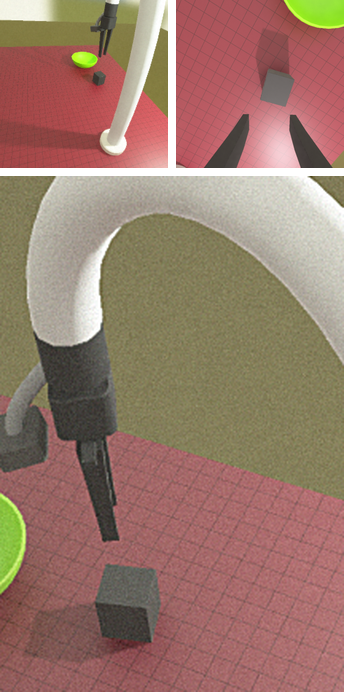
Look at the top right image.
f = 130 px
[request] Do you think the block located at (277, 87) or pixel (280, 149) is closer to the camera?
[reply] The block located at (277, 87)
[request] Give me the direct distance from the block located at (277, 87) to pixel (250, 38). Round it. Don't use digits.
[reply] Eleven centimetres
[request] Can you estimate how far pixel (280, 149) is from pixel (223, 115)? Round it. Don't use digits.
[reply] Fifteen centimetres
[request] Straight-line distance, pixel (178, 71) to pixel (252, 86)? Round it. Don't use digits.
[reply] Fifteen centimetres
